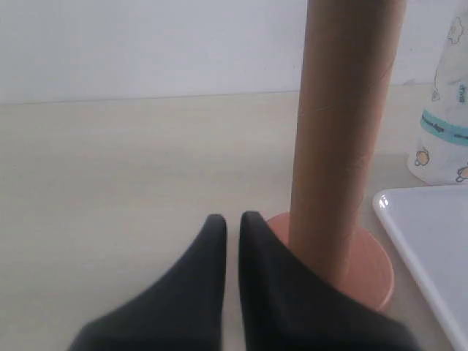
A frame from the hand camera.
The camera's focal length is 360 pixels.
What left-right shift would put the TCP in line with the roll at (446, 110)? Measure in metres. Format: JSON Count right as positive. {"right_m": 0.228}
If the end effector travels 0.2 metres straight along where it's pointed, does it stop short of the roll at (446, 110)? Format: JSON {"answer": true}
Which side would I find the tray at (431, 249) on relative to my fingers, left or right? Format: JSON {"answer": "right"}
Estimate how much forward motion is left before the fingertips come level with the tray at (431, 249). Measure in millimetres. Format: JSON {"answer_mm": 195}
